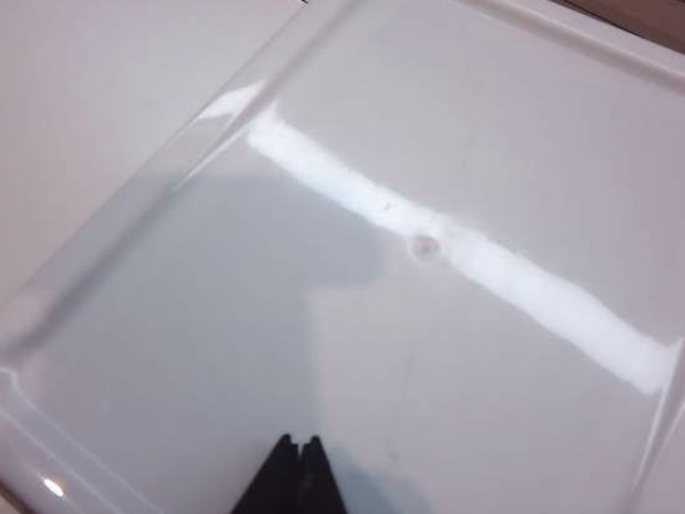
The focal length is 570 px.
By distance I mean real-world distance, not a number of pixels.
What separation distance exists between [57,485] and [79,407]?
0.016m

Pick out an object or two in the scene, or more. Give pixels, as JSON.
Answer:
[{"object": "shiny white plastic lid", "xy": [449, 254]}]

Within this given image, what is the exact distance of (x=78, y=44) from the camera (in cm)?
38.4

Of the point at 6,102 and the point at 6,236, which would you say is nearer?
the point at 6,236

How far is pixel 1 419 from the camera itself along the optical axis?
0.124m

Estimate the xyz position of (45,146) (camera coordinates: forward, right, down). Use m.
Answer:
(0.347, -0.178, -0.067)

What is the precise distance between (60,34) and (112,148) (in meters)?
0.111

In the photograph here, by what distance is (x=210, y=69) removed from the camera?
1.211 ft

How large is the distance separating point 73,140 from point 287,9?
6.49 inches

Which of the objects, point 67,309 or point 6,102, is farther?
point 6,102

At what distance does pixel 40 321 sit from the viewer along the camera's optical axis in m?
0.136

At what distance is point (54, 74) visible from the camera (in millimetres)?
373

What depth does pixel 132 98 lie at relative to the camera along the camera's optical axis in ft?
1.184

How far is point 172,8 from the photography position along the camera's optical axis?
39.6cm

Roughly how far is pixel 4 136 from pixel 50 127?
28 mm

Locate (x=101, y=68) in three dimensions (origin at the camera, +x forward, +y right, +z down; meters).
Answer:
(0.373, -0.157, -0.123)

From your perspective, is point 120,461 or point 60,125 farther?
point 60,125

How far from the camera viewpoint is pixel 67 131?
13.84 inches
